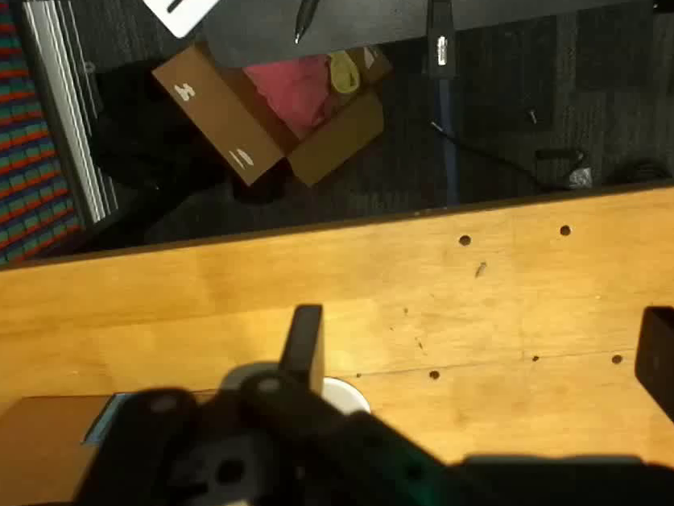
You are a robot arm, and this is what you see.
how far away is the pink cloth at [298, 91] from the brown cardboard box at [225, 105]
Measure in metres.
0.189
